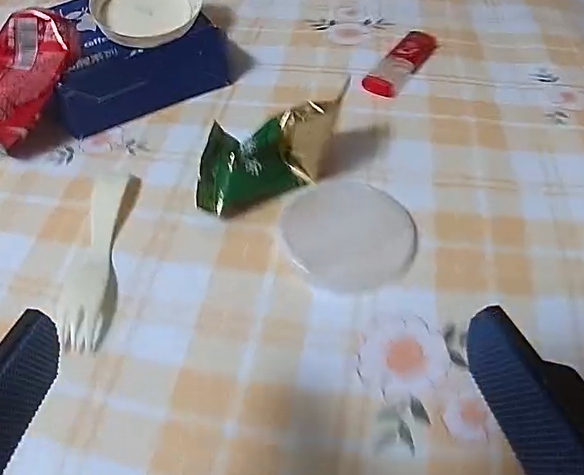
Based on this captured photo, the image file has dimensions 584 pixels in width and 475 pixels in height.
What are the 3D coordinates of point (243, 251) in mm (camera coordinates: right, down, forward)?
(-24, 7, 249)

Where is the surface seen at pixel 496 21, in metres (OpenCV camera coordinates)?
(0.181, -0.182, 0.390)

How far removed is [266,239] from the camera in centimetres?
25.3

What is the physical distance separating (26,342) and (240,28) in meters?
0.361

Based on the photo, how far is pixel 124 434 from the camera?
0.625 feet

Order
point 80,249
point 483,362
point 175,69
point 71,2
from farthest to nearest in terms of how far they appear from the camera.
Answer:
point 71,2 → point 175,69 → point 80,249 → point 483,362

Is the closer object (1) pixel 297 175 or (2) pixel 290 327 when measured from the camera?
(2) pixel 290 327

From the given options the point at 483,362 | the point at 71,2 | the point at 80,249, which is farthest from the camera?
the point at 71,2

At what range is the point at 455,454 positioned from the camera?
18.0 centimetres

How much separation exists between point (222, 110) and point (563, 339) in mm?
244

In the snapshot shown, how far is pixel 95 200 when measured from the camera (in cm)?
27.3

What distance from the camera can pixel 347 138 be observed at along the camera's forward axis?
29.9 centimetres

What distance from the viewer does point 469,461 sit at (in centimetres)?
17.7

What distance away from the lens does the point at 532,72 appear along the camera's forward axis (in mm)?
337

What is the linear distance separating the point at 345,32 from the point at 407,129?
129 mm

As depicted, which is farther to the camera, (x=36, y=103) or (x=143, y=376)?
(x=36, y=103)

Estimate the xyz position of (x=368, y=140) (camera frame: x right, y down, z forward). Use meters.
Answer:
(0.046, -0.057, 0.297)

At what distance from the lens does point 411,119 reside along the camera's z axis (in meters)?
0.308

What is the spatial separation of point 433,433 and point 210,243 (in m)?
0.139

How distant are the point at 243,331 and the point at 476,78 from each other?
244 mm

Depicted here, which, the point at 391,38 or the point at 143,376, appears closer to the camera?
the point at 143,376

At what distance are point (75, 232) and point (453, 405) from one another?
207mm

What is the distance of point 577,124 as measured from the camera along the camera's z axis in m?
0.298
